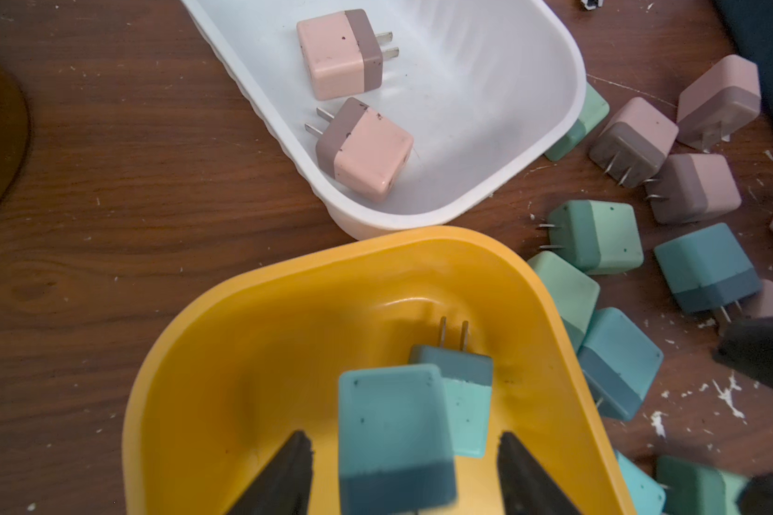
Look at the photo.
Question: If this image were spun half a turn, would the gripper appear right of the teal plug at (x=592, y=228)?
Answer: Yes

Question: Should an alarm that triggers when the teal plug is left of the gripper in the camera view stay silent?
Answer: Yes

